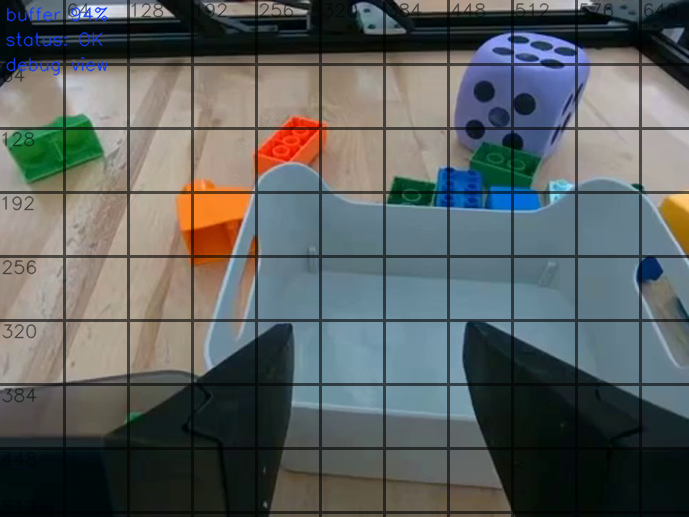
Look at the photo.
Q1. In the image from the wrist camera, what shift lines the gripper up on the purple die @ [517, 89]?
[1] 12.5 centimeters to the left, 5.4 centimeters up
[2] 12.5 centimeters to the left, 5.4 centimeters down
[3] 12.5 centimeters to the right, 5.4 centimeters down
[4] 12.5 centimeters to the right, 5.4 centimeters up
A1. 4

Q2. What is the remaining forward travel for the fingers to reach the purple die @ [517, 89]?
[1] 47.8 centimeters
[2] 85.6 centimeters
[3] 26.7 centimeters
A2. 3

